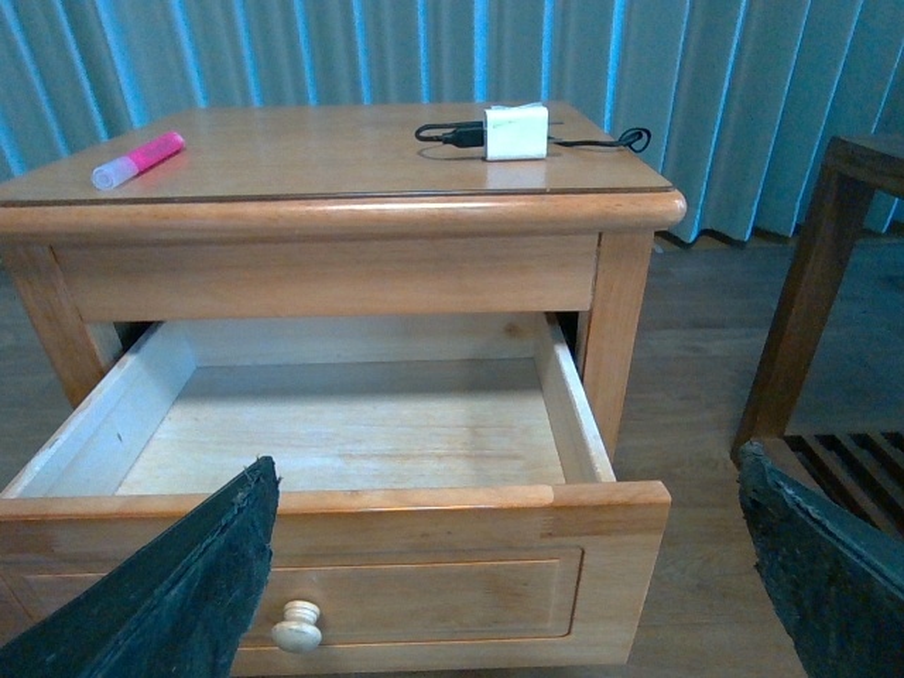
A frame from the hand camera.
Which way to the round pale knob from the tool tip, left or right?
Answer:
Left.
